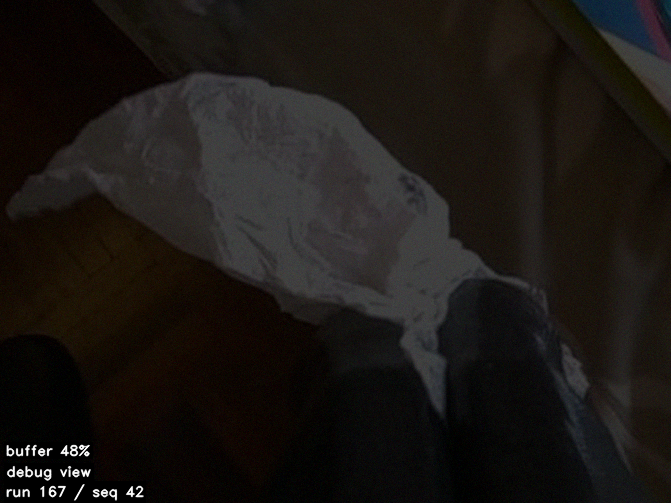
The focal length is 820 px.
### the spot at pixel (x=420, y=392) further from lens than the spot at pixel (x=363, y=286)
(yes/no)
no

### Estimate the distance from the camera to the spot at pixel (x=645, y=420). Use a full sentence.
The depth of the spot at pixel (x=645, y=420) is 24.7 centimetres.

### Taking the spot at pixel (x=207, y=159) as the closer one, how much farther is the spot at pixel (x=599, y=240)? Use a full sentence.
Measured from the camera, the spot at pixel (x=599, y=240) sits behind the spot at pixel (x=207, y=159) by 13.6 centimetres.

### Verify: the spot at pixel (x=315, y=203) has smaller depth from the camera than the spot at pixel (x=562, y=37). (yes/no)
yes

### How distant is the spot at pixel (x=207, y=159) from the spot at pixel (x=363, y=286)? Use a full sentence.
Measured in 3D, the distance from the spot at pixel (x=363, y=286) to the spot at pixel (x=207, y=159) is 2.5 centimetres.

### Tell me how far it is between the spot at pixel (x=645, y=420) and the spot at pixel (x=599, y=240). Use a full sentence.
distance from the spot at pixel (x=645, y=420) to the spot at pixel (x=599, y=240) is roughly 6.1 centimetres

